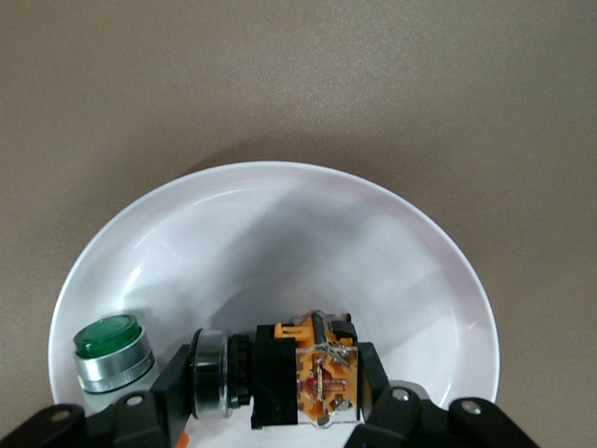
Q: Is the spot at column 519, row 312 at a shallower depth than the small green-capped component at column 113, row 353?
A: no
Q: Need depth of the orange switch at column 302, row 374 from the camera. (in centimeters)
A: Approximately 14.3 cm.
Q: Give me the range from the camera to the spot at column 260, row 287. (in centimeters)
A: It's roughly 16.3 cm from the lens.
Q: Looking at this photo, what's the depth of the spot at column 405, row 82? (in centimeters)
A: It's 14.5 cm away.
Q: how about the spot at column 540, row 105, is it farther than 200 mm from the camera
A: no
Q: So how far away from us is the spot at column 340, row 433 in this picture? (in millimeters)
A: Estimated at 180 mm.
